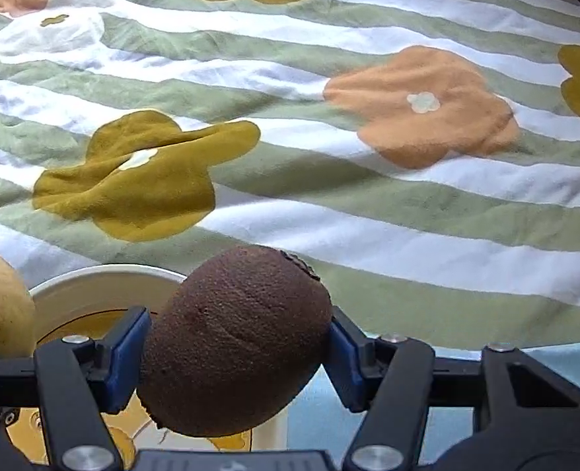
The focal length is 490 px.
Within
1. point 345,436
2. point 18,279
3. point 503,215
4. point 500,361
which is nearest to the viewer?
point 500,361

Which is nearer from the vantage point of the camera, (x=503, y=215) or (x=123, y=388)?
(x=123, y=388)

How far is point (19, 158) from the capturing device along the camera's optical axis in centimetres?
64.4

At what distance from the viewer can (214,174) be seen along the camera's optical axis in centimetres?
58.8

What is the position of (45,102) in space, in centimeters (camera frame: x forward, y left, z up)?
(70.7, 39.2, 21.3)

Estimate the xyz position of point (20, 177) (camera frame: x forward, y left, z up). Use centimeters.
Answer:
(61.8, 37.8, 7.9)

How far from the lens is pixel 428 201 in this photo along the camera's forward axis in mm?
589

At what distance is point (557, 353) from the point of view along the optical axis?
0.31 meters

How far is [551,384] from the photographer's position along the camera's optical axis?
0.08 m

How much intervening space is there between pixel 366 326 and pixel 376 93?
359 mm

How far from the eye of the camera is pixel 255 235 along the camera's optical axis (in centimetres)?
56.0

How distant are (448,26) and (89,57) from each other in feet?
2.11

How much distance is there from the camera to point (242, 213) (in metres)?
0.58

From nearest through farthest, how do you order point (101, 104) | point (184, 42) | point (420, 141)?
point (420, 141) < point (101, 104) < point (184, 42)

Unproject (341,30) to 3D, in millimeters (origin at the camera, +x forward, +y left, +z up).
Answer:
(790, -95, 348)

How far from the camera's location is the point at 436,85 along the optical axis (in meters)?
0.70

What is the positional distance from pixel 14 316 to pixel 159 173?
1.440 feet

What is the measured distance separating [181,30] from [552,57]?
26.76 inches

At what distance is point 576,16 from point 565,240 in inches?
25.83

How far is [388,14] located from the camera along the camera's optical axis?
810mm

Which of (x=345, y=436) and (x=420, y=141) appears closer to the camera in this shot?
(x=345, y=436)

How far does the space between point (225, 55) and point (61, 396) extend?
29.81 inches
